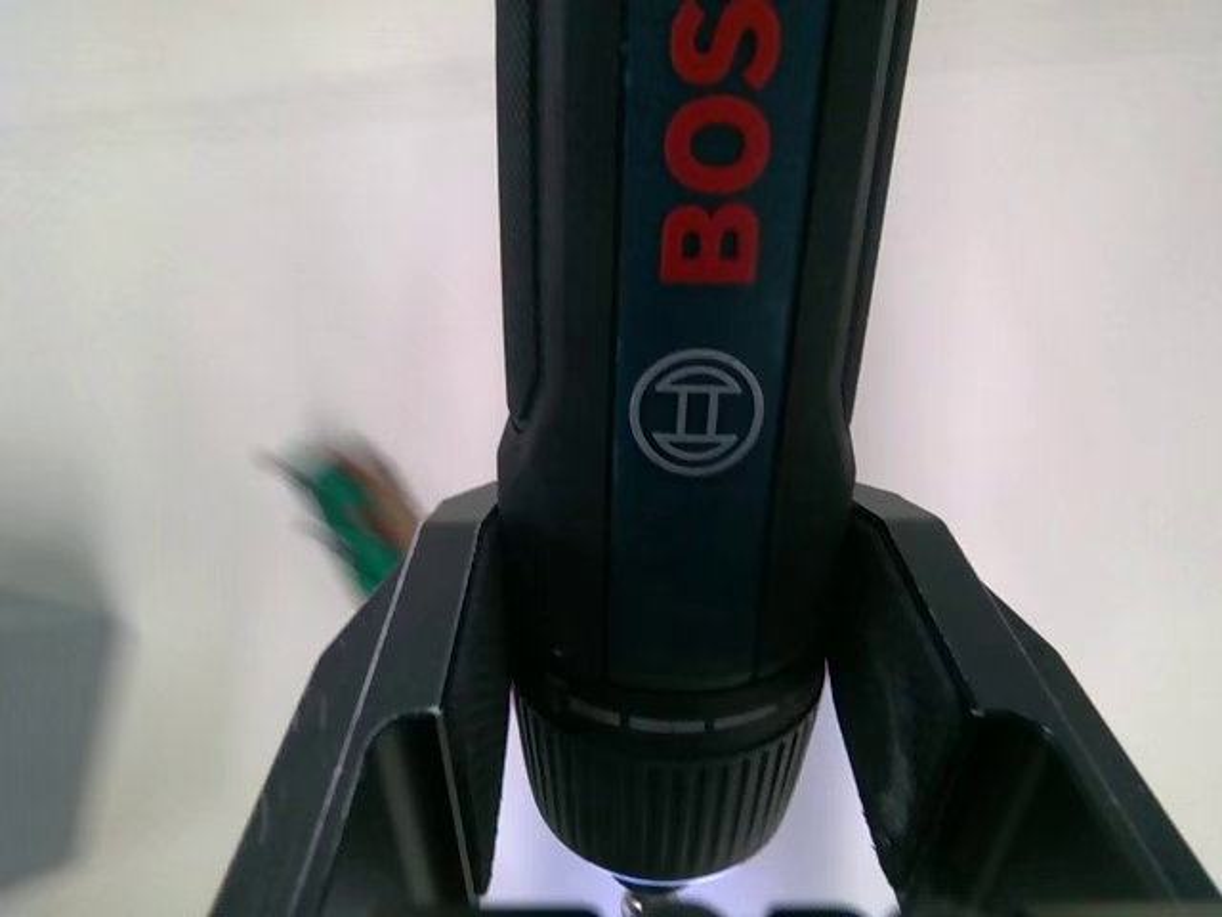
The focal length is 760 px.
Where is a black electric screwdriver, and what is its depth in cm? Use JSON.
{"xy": [697, 144], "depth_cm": 5.8}
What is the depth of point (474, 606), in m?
0.067
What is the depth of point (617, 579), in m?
0.070
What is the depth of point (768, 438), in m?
0.065
